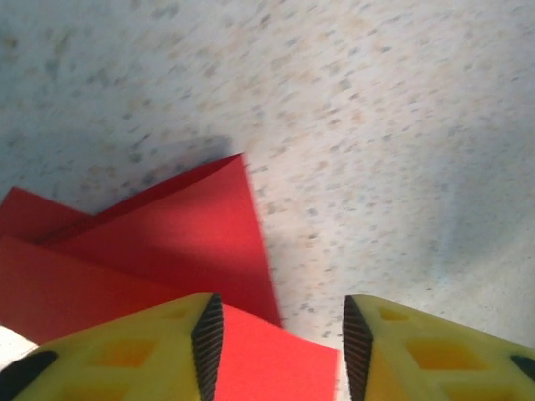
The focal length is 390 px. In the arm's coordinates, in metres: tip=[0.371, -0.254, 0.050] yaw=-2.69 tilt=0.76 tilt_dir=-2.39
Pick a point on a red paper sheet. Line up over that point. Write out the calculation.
Red paper sheet: pixel (45, 294)
Where the gripper would land: (208, 261)
Error right in the image ~ -0.043 m
Error up in the image ~ 0.007 m (measured parallel to the ground, though from here the point appears below the landing spot)
Image right, in the arm's axes = (cos(yaw), sin(yaw)) = (cos(-2.69), sin(-2.69)) = (-0.900, -0.436)
Image up, in the arm's axes = (-sin(yaw), cos(yaw)) = (0.436, -0.900)
Move = error right * image right + error up * image up = -0.043 * (-0.900, -0.436) + 0.007 * (0.436, -0.900) = (0.042, 0.012) m
Goal = tip + move = (0.371, -0.254) + (0.042, 0.012) = (0.413, -0.242) m
Distance to move = sqrt(0.042**2 + 0.012**2) = 0.044 m
Lined up before the move (within 0.02 m)? 0.044 >= 0.02, so no
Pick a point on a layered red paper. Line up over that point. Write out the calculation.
Layered red paper: pixel (184, 238)
Where the gripper would land: (208, 261)
Error right in the image ~ -0.008 m
Error up in the image ~ 0.009 m
Image right, in the arm's axes = (cos(yaw), sin(yaw)) = (cos(-2.69), sin(-2.69)) = (-0.900, -0.436)
Image up, in the arm's axes = (-sin(yaw), cos(yaw)) = (0.436, -0.900)
Move = error right * image right + error up * image up = -0.008 * (-0.900, -0.436) + 0.009 * (0.436, -0.900) = (0.011, -0.005) m
Goal = tip + move = (0.371, -0.254) + (0.011, -0.005) = (0.382, -0.259) m
Distance to move = sqrt(0.011**2 + (-0.005)**2) = 0.012 m
Lined up before the move (within 0.02 m)? 0.012 < 0.02, so yes
